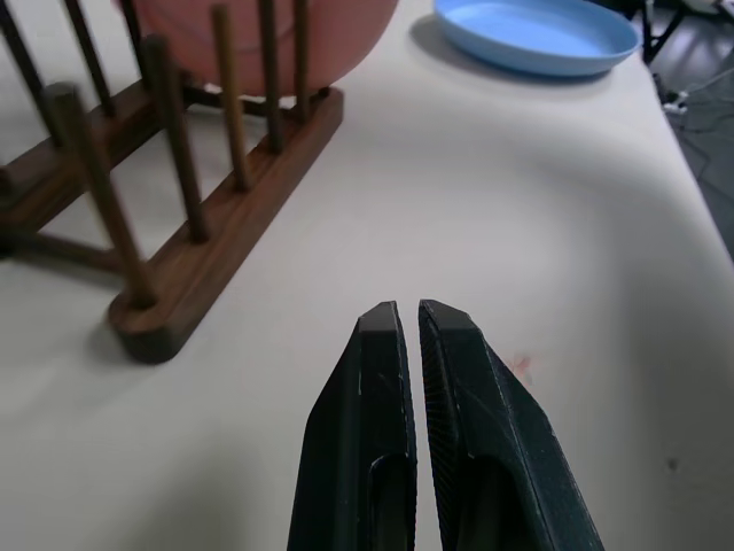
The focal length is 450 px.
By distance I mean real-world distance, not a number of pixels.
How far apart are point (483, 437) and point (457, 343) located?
0.018m

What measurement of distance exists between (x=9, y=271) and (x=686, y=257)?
33.3cm

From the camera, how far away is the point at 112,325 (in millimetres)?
153

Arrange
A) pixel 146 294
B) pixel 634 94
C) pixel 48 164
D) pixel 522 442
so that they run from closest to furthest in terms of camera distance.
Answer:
pixel 522 442 → pixel 146 294 → pixel 48 164 → pixel 634 94

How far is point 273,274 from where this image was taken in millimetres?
206

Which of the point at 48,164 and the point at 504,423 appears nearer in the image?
the point at 504,423

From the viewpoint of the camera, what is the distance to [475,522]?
63 mm

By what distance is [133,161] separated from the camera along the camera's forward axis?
0.250m

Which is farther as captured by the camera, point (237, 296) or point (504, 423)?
point (237, 296)

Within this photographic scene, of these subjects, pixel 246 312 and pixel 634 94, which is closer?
pixel 246 312

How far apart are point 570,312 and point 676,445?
0.216 feet

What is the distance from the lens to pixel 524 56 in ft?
1.182

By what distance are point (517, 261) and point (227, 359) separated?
0.146 meters

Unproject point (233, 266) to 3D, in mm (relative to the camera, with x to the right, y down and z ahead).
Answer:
(-59, -5, 199)

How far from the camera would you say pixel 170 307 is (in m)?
0.160

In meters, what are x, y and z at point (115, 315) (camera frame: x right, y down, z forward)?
(-0.087, 0.013, 0.155)

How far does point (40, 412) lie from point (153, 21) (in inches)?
6.96

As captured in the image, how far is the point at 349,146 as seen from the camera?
284mm

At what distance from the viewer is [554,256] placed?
0.233 meters

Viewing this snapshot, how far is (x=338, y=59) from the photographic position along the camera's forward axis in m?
0.243

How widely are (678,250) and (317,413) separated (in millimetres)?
258

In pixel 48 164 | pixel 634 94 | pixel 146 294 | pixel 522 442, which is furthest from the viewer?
pixel 634 94

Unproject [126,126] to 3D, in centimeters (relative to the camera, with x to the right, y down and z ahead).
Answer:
(-13.3, -8.3, 24.8)
